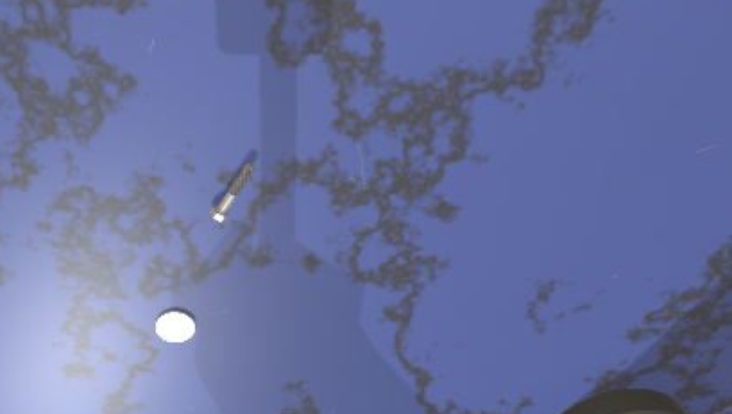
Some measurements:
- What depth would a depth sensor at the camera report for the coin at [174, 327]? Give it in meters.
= 0.358
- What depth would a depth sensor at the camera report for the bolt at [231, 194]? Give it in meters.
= 0.318
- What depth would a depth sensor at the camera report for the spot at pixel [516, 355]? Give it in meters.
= 0.416
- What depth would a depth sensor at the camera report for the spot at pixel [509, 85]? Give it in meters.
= 0.323
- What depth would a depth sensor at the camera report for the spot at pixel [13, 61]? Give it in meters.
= 0.270
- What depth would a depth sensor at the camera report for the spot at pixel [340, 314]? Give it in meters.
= 0.377
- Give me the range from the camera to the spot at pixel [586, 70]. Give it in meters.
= 0.327
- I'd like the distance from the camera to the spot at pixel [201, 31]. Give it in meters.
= 0.281
